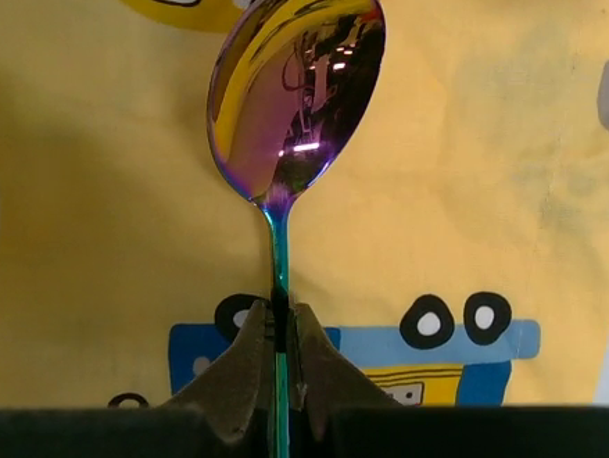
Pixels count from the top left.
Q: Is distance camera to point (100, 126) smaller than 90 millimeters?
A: no
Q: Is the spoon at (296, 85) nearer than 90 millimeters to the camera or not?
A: no
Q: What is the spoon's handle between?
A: The spoon's handle is between the dark jaws of your gripper.
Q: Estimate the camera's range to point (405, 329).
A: about 165 millimeters
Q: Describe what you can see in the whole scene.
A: A shiny spoon with a rainbow-like metallic finish lies with its bowl pointing away from my dark gripper, whose jaws are around the handle. Beneath it is a yellow surface printed with cartoon vehicles in blue and yellow. Bright reflections show in the bowl.
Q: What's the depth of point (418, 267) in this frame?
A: about 160 millimeters
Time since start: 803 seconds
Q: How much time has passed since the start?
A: 803 seconds have passed since the start.
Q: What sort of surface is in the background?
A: A yellow cartoon-print surface, possibly cloth
